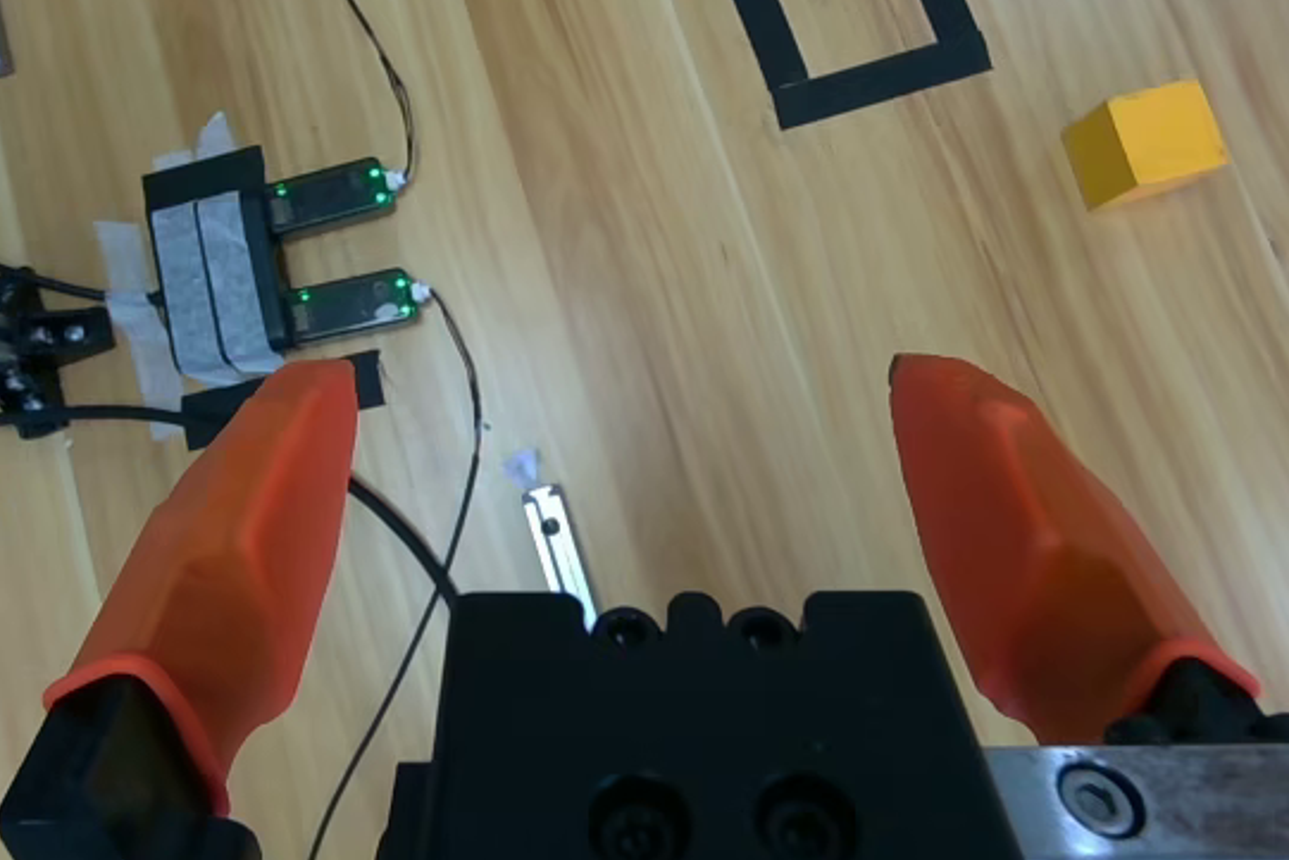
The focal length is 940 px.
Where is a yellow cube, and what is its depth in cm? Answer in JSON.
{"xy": [1142, 141], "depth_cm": 37.8}
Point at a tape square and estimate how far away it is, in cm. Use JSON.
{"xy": [851, 5], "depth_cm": 43.1}
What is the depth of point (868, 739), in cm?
7.0
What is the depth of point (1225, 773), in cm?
7.5
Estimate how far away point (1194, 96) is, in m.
0.381
